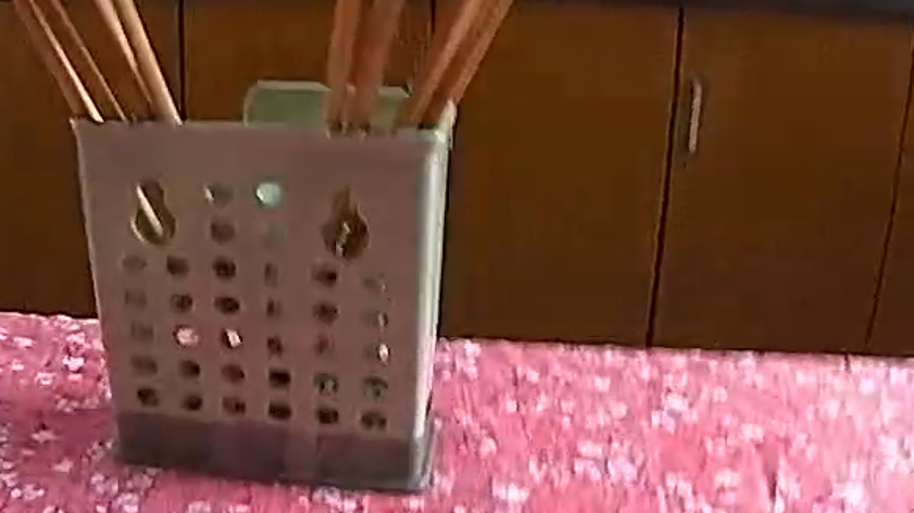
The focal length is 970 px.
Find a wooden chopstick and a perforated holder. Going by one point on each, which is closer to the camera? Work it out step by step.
Wooden chopstick: pixel (374, 44), depth ≈ 29.3 cm
Perforated holder: pixel (259, 264), depth ≈ 33.5 cm
Depths: 29.3 < 33.5
Answer: wooden chopstick
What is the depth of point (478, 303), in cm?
154.4
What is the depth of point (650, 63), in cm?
139.7
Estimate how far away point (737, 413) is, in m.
0.429
